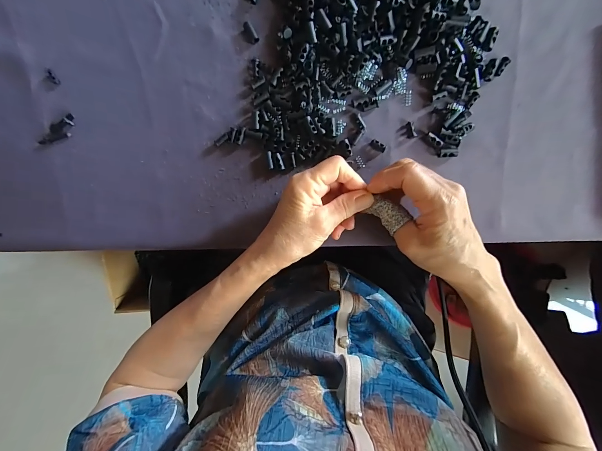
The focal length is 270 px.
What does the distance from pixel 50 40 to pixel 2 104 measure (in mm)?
94

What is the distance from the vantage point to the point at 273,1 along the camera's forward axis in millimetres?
264

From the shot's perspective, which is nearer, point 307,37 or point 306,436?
point 306,436

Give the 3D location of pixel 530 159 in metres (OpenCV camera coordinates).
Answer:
(0.231, -0.066, 0.272)

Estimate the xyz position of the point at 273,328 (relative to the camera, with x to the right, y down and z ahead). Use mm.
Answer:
(-30, 111, 290)

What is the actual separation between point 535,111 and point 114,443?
469 mm

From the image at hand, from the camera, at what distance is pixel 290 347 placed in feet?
0.866

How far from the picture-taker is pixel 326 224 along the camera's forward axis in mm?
232

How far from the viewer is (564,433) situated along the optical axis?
24.6cm

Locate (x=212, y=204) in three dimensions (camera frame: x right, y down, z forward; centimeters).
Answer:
(-9.9, -2.3, 30.0)

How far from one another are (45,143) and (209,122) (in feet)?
0.623

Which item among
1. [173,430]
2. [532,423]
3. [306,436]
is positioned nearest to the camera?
[306,436]

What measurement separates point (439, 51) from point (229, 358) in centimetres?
37.9

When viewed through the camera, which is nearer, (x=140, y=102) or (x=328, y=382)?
(x=328, y=382)

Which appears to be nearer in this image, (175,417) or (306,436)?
(306,436)

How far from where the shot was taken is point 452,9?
245 mm

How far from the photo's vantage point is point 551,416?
0.808 feet

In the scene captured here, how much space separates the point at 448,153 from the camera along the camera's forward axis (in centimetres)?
26.8

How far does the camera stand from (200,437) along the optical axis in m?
0.211

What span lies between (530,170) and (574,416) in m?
0.234

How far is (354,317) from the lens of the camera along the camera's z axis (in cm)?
29.6

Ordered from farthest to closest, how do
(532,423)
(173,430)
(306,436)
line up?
(532,423), (173,430), (306,436)

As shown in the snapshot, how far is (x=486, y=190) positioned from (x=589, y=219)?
0.106 m
